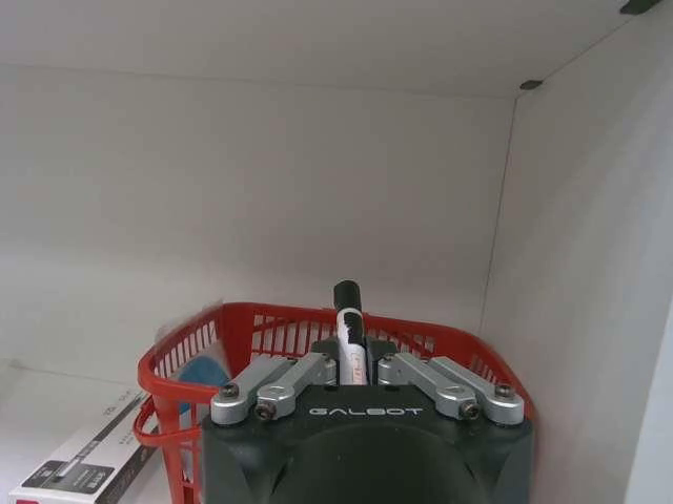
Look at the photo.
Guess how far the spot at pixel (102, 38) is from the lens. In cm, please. 29.7 cm
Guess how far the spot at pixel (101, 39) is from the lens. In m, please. 0.300 m
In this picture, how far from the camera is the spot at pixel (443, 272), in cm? 39.5 cm
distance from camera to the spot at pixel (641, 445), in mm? 157 mm
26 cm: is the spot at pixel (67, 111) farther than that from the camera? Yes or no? Yes
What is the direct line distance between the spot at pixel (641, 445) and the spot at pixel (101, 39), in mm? 396 mm
